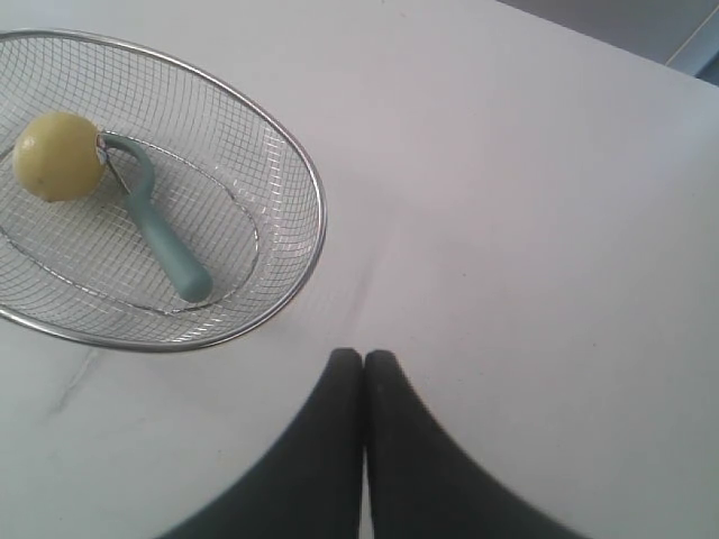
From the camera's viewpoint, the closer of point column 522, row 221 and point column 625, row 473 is point column 625, row 473.
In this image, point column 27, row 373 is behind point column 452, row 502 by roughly 12.1 in.
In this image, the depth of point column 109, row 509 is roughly 13.7 in.
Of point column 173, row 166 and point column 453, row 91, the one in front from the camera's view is point column 173, row 166.
